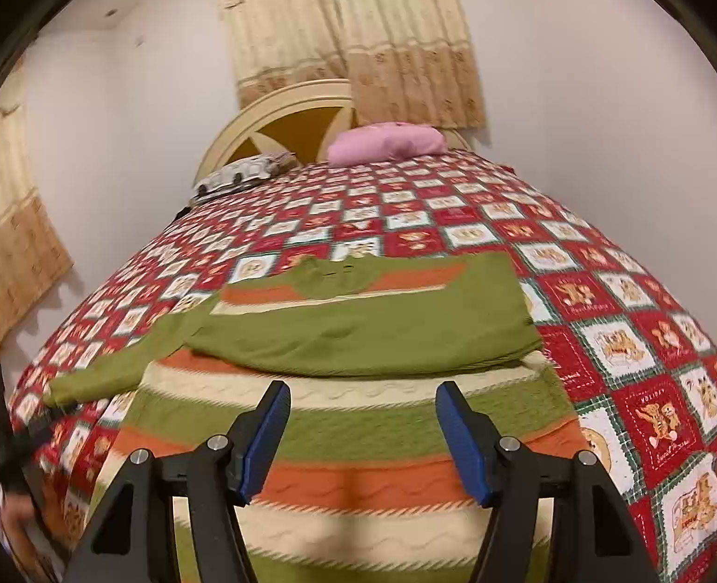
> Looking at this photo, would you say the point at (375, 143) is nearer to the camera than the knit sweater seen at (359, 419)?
no
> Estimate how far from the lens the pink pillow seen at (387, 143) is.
Around 112.2 centimeters.
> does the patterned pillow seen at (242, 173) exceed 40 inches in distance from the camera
yes
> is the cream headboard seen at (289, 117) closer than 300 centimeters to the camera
yes
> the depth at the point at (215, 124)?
About 151.0 centimeters from the camera.
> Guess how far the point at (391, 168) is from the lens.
The depth is 101.5 centimeters.
